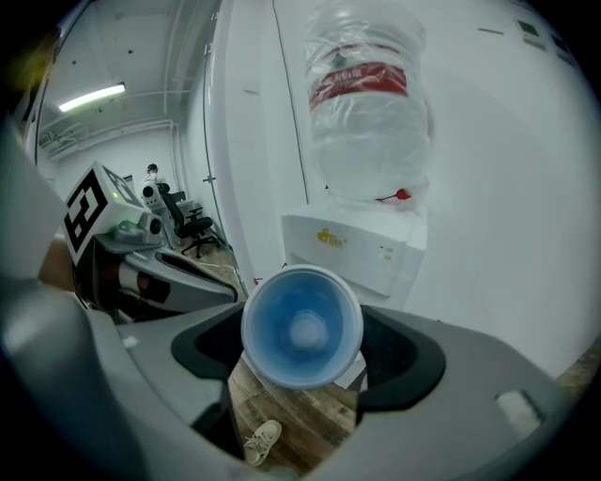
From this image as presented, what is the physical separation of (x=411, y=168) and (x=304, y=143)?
440 mm

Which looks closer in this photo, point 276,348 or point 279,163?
point 276,348

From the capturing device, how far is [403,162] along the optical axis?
0.609 ft

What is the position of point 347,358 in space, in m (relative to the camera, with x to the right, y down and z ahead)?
(0.024, 0.065, 0.060)

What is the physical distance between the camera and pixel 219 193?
592 millimetres

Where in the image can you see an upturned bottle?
(367,102)

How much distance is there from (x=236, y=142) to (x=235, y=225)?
16.29 inches

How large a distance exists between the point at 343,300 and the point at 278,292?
4.2cm

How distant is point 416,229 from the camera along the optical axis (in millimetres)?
183

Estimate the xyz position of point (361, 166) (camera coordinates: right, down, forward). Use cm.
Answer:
(9.9, -12.0, 21.6)

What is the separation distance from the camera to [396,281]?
180 mm

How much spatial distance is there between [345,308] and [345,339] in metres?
0.020

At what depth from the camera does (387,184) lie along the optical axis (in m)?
0.220

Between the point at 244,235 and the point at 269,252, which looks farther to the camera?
the point at 269,252

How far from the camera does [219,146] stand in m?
0.521

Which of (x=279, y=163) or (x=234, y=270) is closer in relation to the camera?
(x=279, y=163)

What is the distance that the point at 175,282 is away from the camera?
83 mm

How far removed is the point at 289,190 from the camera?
650 mm
